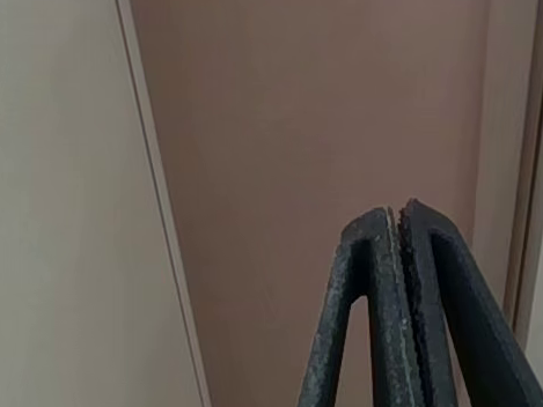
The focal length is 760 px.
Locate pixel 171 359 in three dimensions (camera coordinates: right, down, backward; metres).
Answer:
(-0.083, 0.132, -0.633)

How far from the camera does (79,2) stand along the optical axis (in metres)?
0.496

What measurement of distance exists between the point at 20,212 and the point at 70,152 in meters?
0.079

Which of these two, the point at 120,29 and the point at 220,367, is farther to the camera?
the point at 220,367

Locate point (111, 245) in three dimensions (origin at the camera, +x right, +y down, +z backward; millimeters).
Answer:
(-107, 30, -520)

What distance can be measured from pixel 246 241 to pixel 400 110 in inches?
8.45

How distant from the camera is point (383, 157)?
75.9cm

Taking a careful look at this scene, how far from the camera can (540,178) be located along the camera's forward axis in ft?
2.412

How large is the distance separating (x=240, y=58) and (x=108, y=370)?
1.148 feet

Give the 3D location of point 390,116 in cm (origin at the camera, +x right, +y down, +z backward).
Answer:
(11.9, -8.5, -74.0)

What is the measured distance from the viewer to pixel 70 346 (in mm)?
438

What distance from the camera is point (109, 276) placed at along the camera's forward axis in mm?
510

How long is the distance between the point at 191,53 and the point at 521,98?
0.319m

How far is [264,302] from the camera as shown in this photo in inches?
33.06

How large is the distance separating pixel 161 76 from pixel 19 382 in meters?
0.418

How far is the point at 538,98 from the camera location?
2.356 ft

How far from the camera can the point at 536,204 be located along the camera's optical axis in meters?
0.746

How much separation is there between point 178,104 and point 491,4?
31.0 cm

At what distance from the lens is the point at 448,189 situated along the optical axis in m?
0.766
